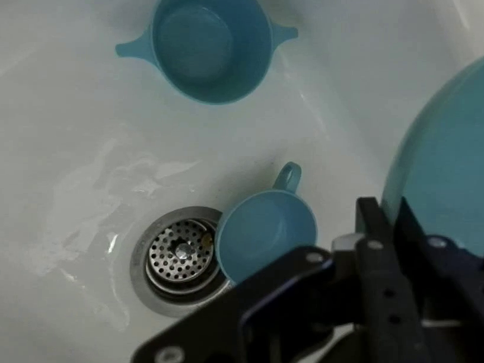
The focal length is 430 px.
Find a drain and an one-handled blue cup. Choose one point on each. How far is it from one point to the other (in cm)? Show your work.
Drain: pixel (177, 276), depth ≈ 42.3 cm
One-handled blue cup: pixel (267, 227), depth ≈ 44.2 cm
Difference in the image plane ≈ 9.7 cm
Depth difference = 44.2 - 42.3 = 1.9 cm
Straight-line distance = sqrt(difference in the image plane^2 + depth difference^2) = sqrt(9.7^2 + 1.9^2) = 9.9 cm
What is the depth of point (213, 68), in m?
0.395
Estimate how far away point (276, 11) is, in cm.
40.3
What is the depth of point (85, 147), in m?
0.361
